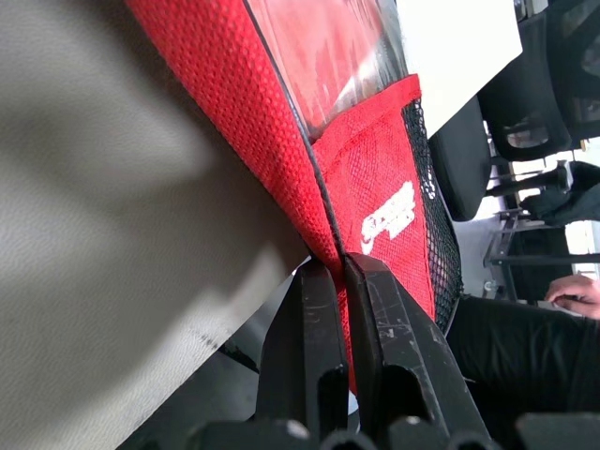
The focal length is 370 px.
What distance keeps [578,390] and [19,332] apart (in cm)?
85.3

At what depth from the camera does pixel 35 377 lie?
0.271ft

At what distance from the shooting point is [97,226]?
93 millimetres

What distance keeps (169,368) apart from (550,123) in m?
1.254

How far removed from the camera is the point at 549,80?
993mm

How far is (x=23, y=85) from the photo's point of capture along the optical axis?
0.080m

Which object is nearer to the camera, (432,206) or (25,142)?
(25,142)

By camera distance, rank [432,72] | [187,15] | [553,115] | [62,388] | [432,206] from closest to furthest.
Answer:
[187,15] < [62,388] < [432,206] < [432,72] < [553,115]

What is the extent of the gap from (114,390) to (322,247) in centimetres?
6.6

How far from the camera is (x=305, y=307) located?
71 mm

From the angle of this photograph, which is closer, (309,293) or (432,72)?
(309,293)

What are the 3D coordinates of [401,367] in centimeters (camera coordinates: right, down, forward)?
(1.7, 2.3, 6.1)

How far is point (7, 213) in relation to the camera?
80mm

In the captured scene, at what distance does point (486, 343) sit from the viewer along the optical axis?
75.9 cm

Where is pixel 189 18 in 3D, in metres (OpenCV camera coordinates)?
(-0.019, -0.037, 0.064)

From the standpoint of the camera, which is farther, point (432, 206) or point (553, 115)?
point (553, 115)

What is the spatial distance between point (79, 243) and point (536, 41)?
4.001 ft

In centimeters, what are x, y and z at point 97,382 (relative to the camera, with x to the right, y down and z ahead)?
(-5.1, 3.9, 9.2)

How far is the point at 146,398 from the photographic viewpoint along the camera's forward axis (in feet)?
0.332

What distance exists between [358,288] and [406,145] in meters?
0.108

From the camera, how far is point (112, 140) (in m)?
0.094

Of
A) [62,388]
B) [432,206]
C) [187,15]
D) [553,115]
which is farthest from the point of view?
[553,115]

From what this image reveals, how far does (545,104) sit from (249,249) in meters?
1.194
